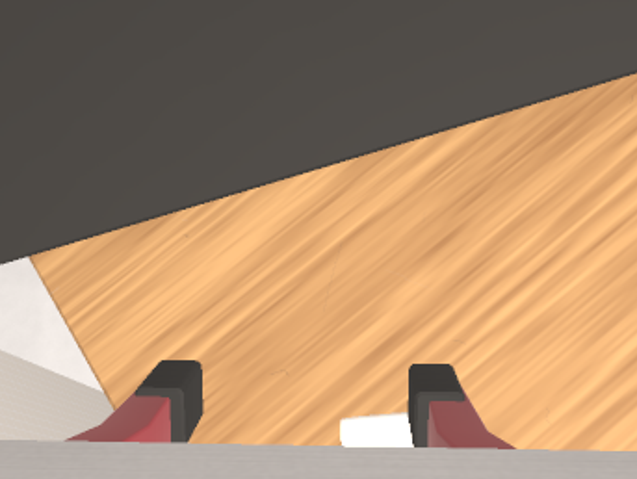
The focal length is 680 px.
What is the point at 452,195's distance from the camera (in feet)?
0.935

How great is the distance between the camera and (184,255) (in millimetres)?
304

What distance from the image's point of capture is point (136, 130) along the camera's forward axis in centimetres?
33.7

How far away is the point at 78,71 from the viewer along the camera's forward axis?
1.194ft

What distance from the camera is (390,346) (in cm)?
26.5

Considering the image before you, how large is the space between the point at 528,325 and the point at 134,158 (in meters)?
0.197

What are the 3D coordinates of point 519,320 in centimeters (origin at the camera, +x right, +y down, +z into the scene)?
(7.6, 3.1, 25.7)

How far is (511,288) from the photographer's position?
263 mm

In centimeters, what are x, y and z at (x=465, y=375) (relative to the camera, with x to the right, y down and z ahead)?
(5.5, 5.1, 25.3)

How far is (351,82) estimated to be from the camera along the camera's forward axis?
0.318m

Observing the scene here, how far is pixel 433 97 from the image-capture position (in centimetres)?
30.4

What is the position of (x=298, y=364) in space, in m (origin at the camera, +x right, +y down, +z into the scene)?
(-0.008, 0.050, 0.270)

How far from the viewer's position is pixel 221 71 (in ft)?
1.116
